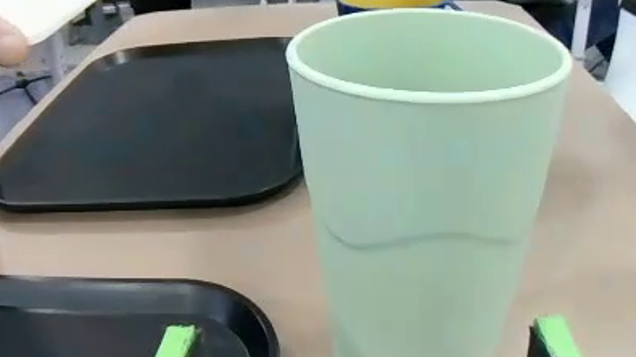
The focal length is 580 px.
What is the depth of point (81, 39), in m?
3.522
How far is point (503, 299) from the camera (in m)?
0.194
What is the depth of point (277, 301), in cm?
30.3
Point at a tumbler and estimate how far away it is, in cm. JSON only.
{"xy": [430, 216], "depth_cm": 15.9}
